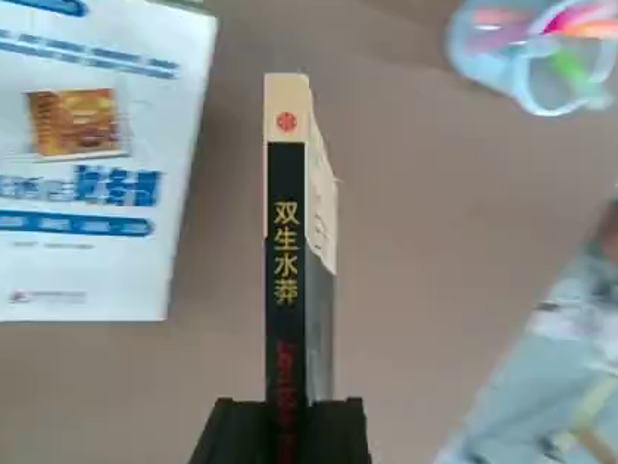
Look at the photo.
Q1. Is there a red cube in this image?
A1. No

